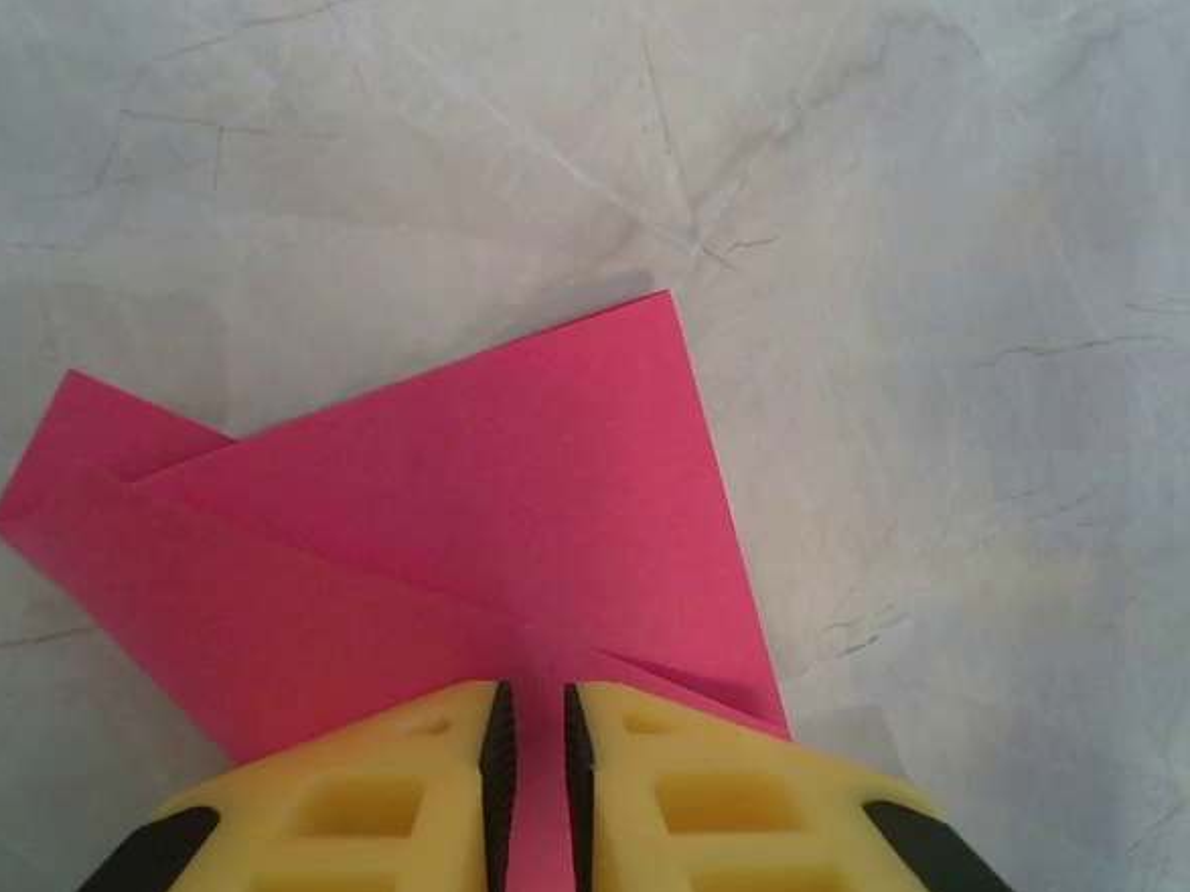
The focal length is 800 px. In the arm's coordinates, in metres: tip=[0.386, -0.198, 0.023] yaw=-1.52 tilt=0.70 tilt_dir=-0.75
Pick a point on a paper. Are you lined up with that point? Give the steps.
Paper: at (481, 477)
Spot straight below the gripper: (530, 717)
Error right in the picture ≈ -0.008 m
Error up in the picture ≈ 0.028 m
Picture right, in the arm's axes = (cos(yaw), sin(yaw)) = (cos(-1.52), sin(-1.52)) = (0.051, -0.999)
Picture up, in the arm's axes = (-sin(yaw), cos(yaw)) = (0.999, 0.051)
Move = error right × picture right + error up × picture up = -0.008 × (0.051, -0.999) + 0.028 × (0.999, 0.051) = (0.028, 0.009) m
New position = tip + move = (0.386, -0.198) + (0.028, 0.009) = (0.414, -0.189) m
Length of the move = √(0.028² + 0.009²) = 0.029 m
Lined up (within 0.02 m)? 0.029 ≥ 0.02, so no
